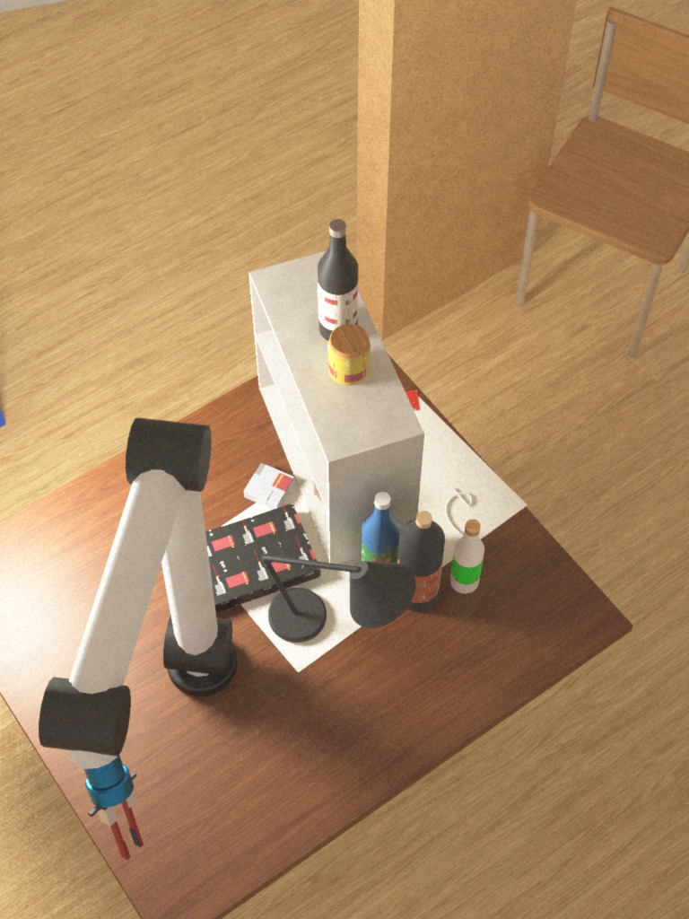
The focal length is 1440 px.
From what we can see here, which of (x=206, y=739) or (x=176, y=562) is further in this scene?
(x=206, y=739)

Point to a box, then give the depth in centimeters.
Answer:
[269, 486], 307.2 centimeters

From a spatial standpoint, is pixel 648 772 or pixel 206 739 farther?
pixel 648 772

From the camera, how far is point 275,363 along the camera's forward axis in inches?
119.02

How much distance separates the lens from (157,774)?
2.761 meters

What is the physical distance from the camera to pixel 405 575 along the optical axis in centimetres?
271.3

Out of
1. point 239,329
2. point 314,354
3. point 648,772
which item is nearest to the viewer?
point 314,354

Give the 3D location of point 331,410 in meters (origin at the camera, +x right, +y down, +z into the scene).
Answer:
(-0.025, -0.093, 2.718)

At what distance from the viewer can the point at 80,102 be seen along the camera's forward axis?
16.049 feet

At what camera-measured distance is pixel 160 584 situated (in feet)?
9.774

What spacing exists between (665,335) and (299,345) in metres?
1.900

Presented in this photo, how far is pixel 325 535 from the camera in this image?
303.3 centimetres

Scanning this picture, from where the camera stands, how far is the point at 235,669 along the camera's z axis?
2861 mm

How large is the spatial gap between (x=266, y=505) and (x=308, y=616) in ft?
0.926

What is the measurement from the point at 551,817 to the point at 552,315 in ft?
5.170

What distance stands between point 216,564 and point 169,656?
0.272 meters

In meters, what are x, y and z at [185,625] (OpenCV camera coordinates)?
(-0.295, 0.307, 2.662)

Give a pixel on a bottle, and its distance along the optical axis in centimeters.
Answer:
(337, 283), 264.5 centimeters

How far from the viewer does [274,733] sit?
110.46 inches
